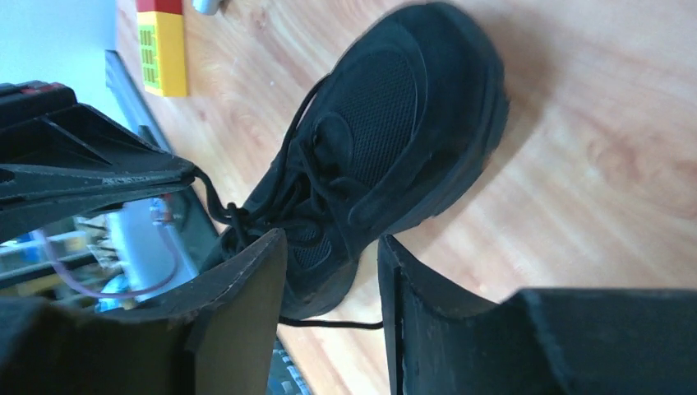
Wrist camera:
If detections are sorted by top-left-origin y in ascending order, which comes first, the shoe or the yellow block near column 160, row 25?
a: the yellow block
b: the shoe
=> a
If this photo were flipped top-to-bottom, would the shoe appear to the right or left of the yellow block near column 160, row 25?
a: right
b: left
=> a
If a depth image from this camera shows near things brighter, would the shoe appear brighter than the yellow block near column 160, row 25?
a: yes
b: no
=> a
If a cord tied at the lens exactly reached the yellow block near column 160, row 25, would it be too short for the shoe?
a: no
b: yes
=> a
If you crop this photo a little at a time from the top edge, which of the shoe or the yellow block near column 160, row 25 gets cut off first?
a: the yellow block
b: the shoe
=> a
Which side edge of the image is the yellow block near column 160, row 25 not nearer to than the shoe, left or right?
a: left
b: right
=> b
